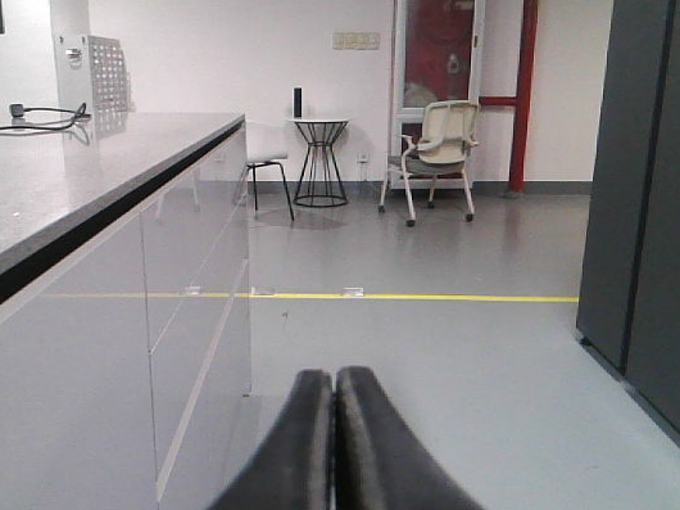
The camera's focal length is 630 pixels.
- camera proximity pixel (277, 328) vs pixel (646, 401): pixel (646, 401)
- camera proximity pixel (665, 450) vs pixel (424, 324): pixel (665, 450)
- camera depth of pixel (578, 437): 200 cm
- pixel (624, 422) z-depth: 211 cm
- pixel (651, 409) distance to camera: 214 cm
